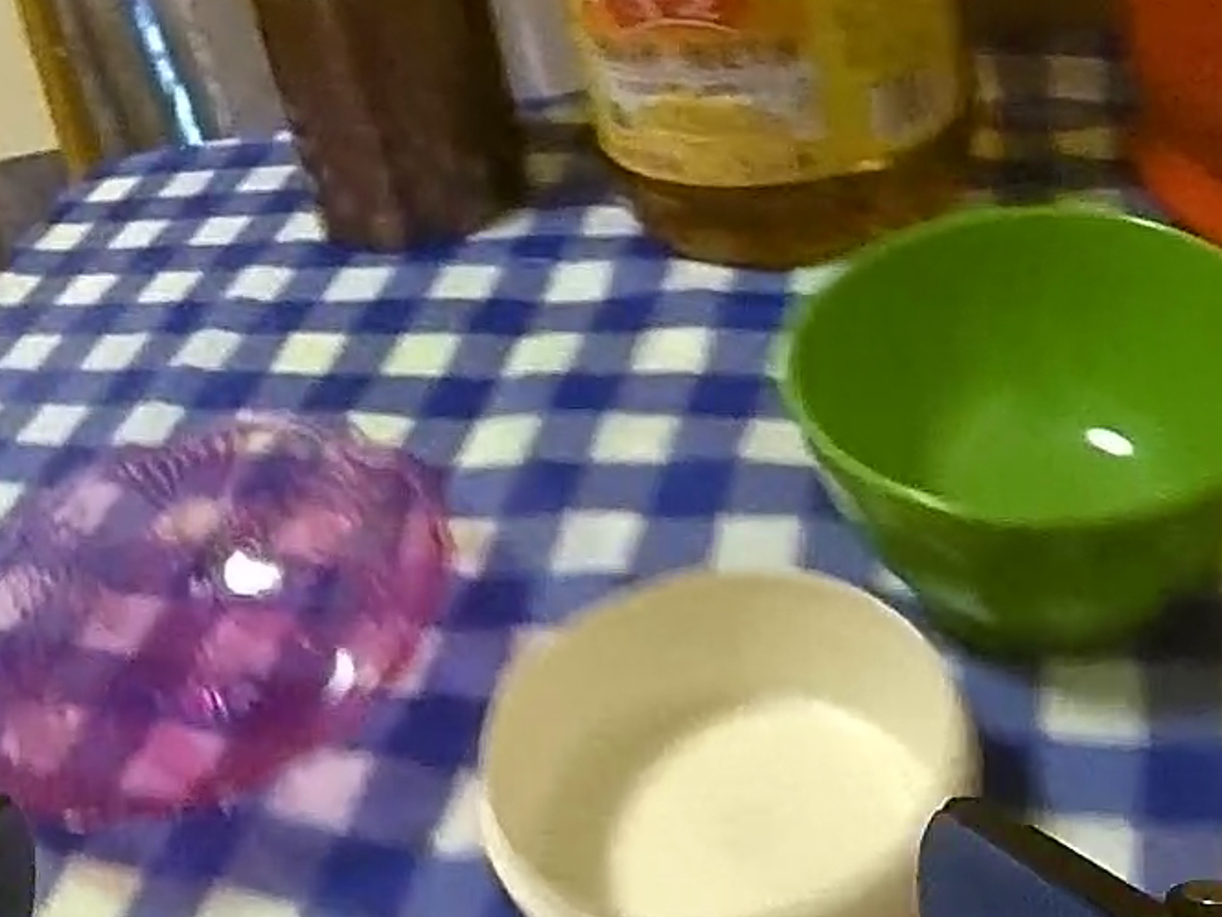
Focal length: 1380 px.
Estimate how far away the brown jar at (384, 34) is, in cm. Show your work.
Real size ≈ 11.0 cm
Edges: (268, 62), (492, 8)
Apparent size = √((492 - 268)² + (62 - 8)²) = 230 px
Depth = focal length × real size / apparent size = 1380 × 11.0 / 230 = 66.0 cm
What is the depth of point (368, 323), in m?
0.621
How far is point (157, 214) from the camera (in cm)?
77.3
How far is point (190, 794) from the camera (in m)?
0.419
